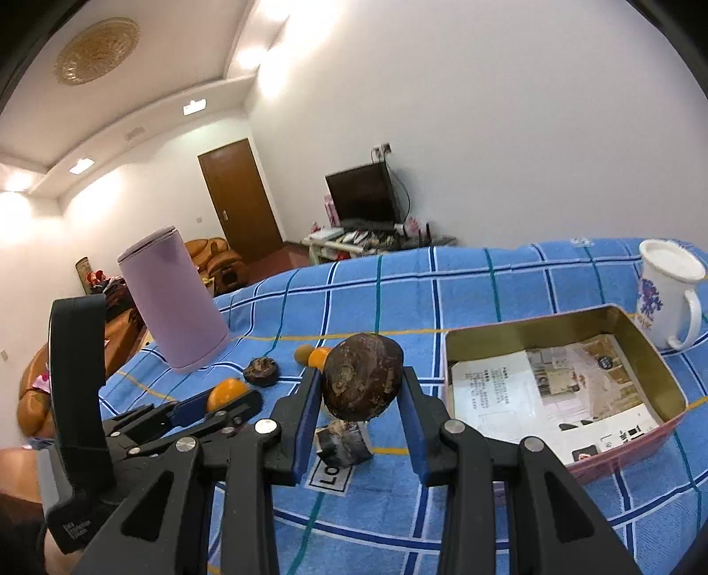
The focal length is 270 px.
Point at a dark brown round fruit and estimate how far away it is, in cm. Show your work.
Location: (365, 368)
Edges: (323, 374), (400, 381)
Size in the image = sqrt((400 - 323)^2 + (381 - 374)^2) = 77 px
Real size: about 3.4 cm
Distance = focal length * real size / size in the image = 270 * 3.4 / 77 = 11.9 cm
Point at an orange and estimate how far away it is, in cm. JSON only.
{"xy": [229, 388], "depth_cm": 18.0}
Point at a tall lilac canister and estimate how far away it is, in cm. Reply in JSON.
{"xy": [178, 310], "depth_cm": 36.2}
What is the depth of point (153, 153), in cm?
288.5
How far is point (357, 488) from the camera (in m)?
0.175
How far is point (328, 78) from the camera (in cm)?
164.8
